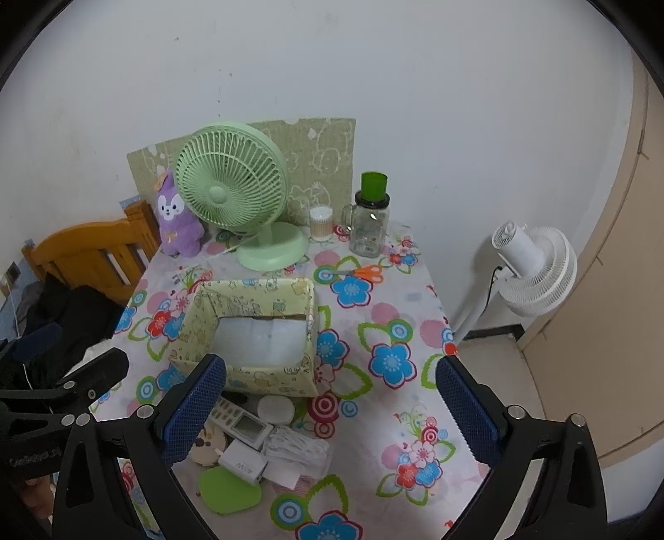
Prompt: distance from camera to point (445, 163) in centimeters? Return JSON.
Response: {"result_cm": 54.8}

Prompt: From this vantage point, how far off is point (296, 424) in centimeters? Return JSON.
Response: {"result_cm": 32.6}

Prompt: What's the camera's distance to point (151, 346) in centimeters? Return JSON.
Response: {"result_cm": 40.1}

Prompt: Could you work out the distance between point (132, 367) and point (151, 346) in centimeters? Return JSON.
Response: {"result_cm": 6.2}

